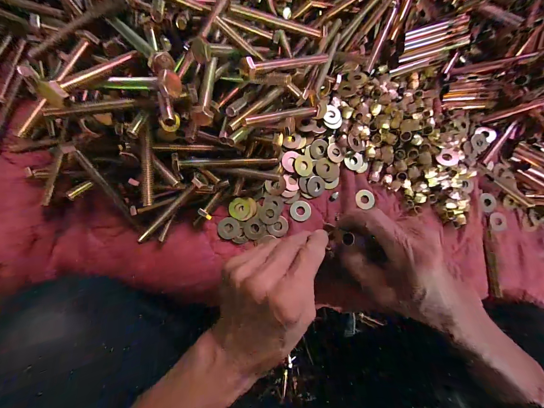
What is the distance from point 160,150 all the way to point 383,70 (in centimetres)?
29.2

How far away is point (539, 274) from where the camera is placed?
0.30 metres

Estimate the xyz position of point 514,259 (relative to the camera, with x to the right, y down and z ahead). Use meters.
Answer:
(0.316, 0.073, 0.299)

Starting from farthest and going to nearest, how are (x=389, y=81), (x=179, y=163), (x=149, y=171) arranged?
(x=389, y=81) > (x=179, y=163) > (x=149, y=171)

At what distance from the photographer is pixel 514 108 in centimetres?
30.8

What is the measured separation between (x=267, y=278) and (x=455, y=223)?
257 millimetres

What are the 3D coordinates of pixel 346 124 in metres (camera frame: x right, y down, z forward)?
(0.090, -0.097, 0.280)

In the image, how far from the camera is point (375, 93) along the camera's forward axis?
28.6cm

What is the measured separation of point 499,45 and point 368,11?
0.17m

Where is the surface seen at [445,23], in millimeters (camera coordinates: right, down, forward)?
(220, -229, 291)

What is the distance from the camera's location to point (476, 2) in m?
0.28

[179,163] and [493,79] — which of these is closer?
[179,163]

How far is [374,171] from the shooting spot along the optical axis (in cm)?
29.0

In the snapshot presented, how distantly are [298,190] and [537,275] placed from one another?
1.111 feet

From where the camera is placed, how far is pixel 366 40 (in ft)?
0.98

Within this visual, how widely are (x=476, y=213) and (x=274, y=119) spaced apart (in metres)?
0.28

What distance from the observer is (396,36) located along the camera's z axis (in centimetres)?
29.0

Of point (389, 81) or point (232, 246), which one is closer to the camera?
point (232, 246)

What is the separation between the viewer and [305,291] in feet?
0.57

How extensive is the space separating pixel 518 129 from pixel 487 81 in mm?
78

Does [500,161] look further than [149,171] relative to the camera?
Yes

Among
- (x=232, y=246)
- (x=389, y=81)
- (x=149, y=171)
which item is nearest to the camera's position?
(x=149, y=171)

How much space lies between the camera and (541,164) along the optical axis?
30.3cm
